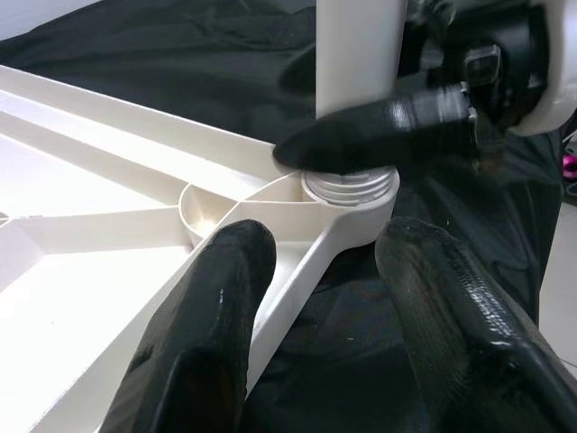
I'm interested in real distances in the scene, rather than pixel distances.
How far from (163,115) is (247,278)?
0.217m

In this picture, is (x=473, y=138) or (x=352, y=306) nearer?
(x=473, y=138)

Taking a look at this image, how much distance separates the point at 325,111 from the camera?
169 mm

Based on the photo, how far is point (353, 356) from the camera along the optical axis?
18.1cm

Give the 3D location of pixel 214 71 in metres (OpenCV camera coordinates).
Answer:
(-0.082, -0.149, 0.379)

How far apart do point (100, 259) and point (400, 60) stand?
0.657 ft

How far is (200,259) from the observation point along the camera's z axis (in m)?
0.076

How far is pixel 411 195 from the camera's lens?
0.822 feet

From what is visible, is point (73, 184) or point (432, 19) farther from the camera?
point (73, 184)

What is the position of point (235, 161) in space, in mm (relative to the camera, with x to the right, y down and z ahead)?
(-40, -38, 255)

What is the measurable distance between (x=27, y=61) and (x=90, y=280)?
0.368m

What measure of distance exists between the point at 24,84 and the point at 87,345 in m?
0.288

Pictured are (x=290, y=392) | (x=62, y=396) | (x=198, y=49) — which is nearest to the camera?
(x=62, y=396)

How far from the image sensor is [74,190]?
261 mm

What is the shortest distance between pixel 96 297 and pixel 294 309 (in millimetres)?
110

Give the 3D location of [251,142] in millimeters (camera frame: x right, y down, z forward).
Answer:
(-27, -46, 236)

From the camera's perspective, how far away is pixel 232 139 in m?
0.244

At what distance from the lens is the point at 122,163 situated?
0.258m

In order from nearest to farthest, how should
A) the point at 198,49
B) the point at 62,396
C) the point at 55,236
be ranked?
the point at 62,396
the point at 55,236
the point at 198,49

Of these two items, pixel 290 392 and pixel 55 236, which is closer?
pixel 290 392

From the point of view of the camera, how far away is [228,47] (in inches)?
16.53

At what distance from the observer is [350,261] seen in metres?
0.217

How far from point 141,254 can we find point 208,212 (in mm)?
47
